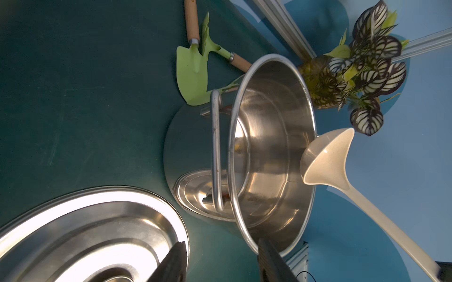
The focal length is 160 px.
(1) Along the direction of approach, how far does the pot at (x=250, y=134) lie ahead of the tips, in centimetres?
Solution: 28.1 cm.
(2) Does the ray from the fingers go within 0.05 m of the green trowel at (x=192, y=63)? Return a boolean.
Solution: False
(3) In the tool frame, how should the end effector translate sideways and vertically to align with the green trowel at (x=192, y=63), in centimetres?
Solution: 6.0 cm to the left, 8.5 cm up.
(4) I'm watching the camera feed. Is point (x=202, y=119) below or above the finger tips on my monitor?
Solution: Above.
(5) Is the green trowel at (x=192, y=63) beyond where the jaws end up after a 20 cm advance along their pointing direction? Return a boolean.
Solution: True
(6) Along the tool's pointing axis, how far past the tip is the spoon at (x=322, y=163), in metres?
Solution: 0.129 m.
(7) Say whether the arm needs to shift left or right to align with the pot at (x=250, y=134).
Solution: Right.
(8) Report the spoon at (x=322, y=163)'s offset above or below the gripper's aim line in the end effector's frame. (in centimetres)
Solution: 3.5 cm down.
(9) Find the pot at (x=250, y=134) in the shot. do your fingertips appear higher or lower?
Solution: Lower.
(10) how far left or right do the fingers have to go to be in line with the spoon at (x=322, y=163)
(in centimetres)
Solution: 14.2 cm to the right.
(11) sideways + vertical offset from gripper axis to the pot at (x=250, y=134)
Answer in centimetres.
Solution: 6.2 cm to the right, 5.7 cm down.
